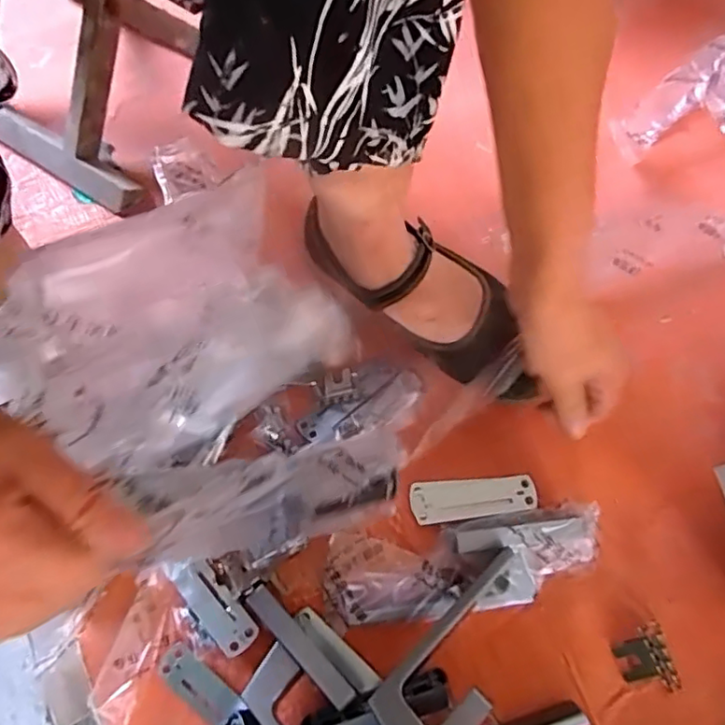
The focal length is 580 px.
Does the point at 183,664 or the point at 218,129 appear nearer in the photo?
the point at 218,129

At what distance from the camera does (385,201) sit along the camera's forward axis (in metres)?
0.39

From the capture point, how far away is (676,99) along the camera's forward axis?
59.1 centimetres

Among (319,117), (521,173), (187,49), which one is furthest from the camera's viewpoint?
(187,49)

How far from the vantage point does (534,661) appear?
41.6cm

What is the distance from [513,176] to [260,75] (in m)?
0.18

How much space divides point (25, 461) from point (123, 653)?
0.839 feet

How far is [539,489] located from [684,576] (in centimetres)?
11.7

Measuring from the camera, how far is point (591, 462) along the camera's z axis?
47.5 centimetres

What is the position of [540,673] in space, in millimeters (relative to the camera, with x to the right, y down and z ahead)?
(125, 219, 412)

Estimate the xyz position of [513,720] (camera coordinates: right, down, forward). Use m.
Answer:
(0.102, 0.243, 0.396)

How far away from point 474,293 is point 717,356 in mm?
221

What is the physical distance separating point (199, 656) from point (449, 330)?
0.986 ft

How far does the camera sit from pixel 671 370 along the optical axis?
1.680 ft

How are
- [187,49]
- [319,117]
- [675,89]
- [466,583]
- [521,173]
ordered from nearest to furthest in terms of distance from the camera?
[319,117] < [521,173] < [466,583] < [675,89] < [187,49]

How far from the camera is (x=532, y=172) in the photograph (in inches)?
12.99

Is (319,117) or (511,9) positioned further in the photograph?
(511,9)

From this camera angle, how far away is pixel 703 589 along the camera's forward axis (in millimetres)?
425

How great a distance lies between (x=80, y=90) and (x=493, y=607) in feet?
1.92

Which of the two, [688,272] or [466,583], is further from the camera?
[688,272]

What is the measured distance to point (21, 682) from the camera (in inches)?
16.75

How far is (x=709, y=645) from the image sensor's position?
0.41m

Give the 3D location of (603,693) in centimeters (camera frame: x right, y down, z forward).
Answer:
(16.6, 22.8, 40.2)
